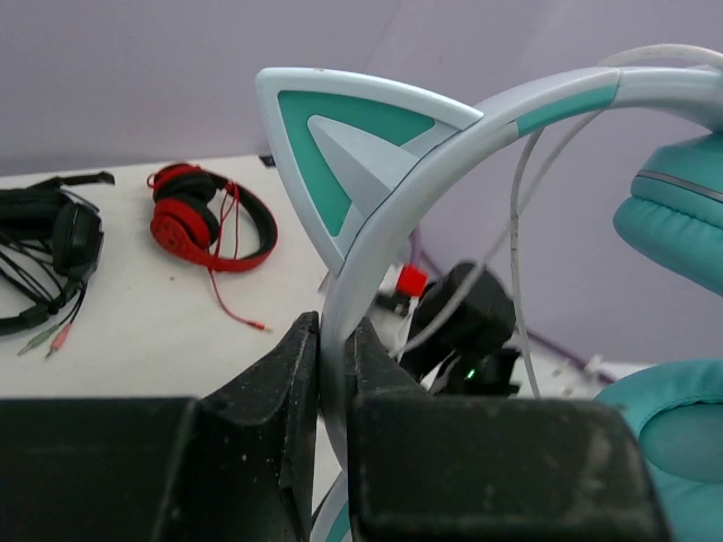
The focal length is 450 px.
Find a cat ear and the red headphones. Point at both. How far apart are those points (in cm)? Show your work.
Cat ear: pixel (347, 134), depth ~ 10.7 cm
Red headphones: pixel (184, 226), depth ~ 58.3 cm
Offset across the image ~ 22.2 cm
Depth offset = 58.3 - 10.7 = 47.6 cm
Distance = sqrt(offset across the image**2 + depth offset**2) = sqrt(22.2**2 + 47.6**2) = 52.5 cm
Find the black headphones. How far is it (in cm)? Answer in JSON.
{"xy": [46, 220], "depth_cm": 50.6}
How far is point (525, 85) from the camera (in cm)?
10.5
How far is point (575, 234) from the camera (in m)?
0.68
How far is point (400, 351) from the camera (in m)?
0.35
